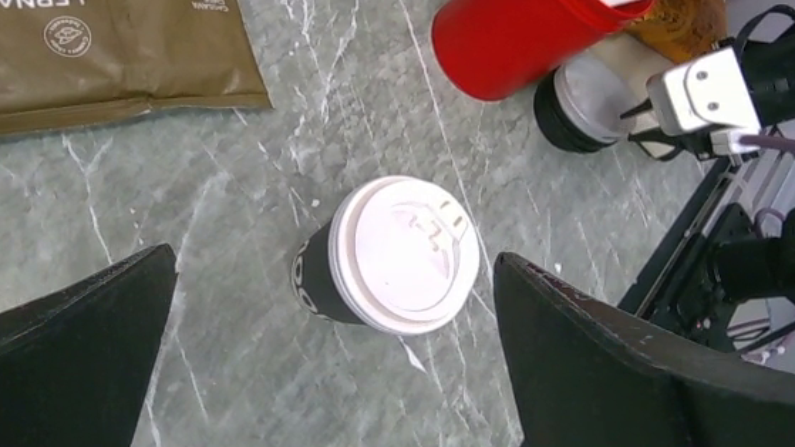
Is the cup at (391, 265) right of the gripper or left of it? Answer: Right.
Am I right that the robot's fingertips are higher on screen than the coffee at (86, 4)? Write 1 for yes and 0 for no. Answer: 0.
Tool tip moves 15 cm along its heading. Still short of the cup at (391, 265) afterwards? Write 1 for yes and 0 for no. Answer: 0
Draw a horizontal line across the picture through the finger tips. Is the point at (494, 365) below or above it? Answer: Below.
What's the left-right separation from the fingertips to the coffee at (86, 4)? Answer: 16.5 cm to the left.
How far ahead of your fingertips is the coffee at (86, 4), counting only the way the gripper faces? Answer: 22.9 cm.
